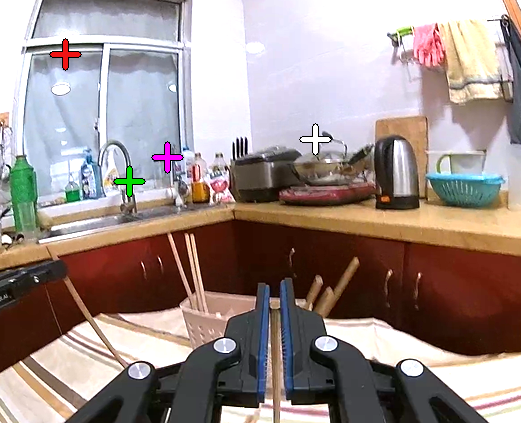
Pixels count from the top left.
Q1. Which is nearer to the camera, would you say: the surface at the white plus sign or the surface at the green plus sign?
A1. the surface at the green plus sign

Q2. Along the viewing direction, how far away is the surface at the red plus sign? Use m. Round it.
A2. approx. 1.2 meters

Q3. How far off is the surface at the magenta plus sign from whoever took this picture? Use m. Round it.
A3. approx. 1.5 meters

